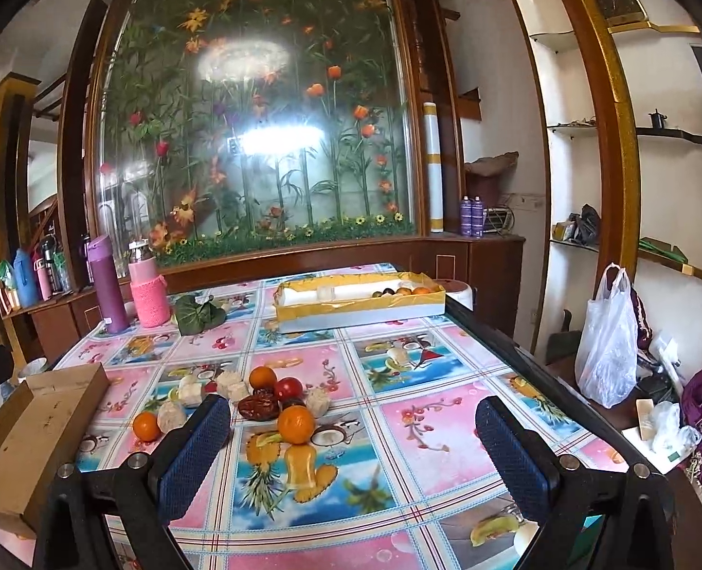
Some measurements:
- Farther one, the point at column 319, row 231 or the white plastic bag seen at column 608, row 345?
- the point at column 319, row 231
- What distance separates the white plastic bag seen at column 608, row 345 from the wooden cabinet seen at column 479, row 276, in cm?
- 88.0 cm
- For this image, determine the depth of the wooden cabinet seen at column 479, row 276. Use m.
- 1.521 m
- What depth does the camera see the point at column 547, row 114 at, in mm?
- 926 mm
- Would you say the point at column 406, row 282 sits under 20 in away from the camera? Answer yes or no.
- no
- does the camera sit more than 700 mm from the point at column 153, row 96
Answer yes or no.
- yes
